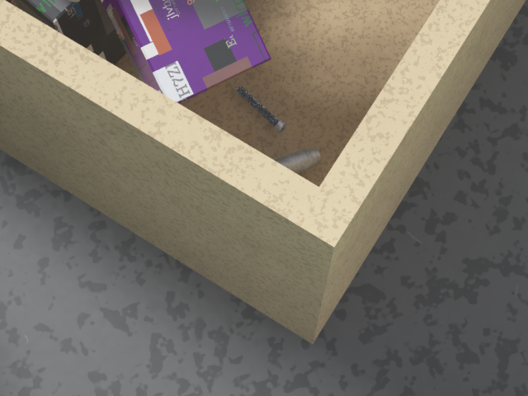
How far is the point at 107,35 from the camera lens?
17.66 inches

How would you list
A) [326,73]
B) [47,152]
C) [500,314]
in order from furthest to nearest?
[326,73]
[500,314]
[47,152]

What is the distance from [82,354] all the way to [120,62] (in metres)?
0.134

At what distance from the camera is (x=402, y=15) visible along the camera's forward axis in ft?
1.580

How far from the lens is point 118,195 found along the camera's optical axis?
1.307ft

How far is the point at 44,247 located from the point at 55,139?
9.6cm

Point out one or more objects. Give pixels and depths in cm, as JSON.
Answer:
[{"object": "bolt", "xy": [262, 110], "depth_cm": 46.4}]

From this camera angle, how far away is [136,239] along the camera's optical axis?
455 mm

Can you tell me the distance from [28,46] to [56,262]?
0.569 feet

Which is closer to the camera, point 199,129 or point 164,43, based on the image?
point 199,129

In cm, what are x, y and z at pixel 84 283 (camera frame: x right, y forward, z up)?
(-7.8, 44.9, -3.7)

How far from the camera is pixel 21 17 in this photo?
0.980 feet

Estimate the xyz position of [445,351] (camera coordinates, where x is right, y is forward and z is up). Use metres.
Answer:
(0.077, 0.439, -0.065)

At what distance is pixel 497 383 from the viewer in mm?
435

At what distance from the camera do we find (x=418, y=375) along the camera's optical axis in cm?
43.7

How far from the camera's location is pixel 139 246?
0.454 m

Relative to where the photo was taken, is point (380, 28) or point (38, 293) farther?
point (380, 28)

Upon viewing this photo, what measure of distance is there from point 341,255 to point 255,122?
6.31 inches
